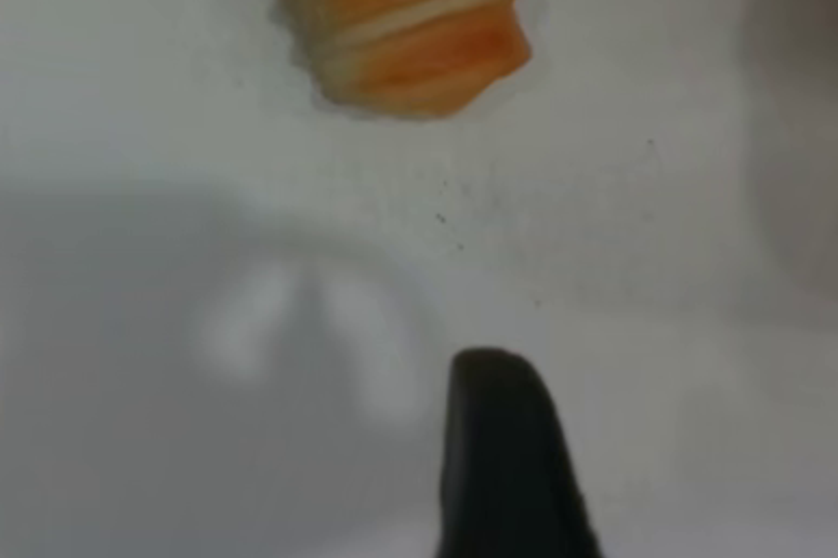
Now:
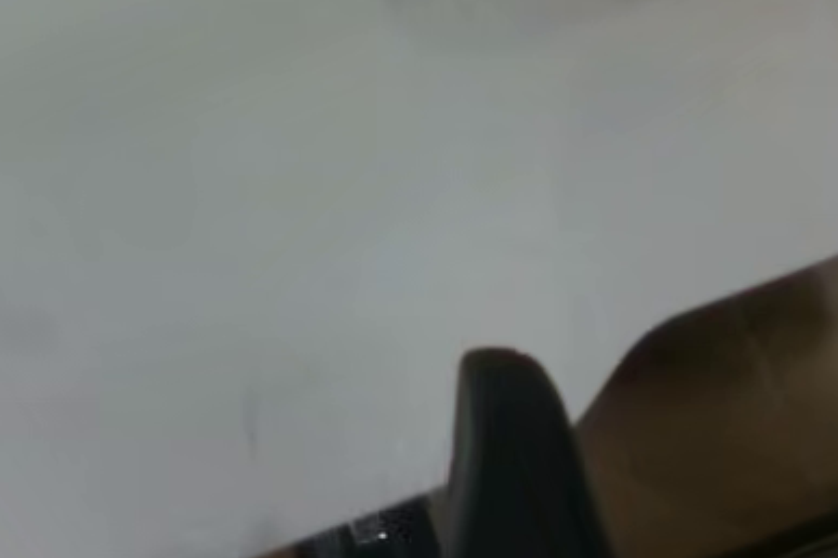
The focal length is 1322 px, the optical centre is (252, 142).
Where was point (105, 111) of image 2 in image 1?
[84, 264]
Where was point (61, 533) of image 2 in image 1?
out of view
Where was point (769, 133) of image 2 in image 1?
out of view
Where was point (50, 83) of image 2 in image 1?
[31, 200]
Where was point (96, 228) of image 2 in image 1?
[15, 414]
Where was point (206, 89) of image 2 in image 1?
[220, 286]
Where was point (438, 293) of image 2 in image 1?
out of view
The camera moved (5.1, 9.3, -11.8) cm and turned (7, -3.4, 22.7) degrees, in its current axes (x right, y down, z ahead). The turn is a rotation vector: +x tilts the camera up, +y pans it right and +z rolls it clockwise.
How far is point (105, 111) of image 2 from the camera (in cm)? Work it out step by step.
Match in image 1: (84, 264)
Lens distortion: small
With the camera's turn undone = (84, 264) rotated by (-7, 3.4, -22.7) degrees = (251, 466)
Disparity in y = 466 - 111 = 355 px
Pixels from centre = 466 - 142 = 324 px
Depth = (focal length · move down - pixels from centre · move ahead) / disparity = (1322 · 9.3 - 324 · (-11.8)) / 355 = (12294.6 - (-3823.2)) / 355 = 16117.8 / 355 = 45.4 cm
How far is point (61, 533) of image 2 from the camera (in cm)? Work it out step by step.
Match in image 1: out of view, so can't triangulate
Depth by eye ≈ 41.2 cm
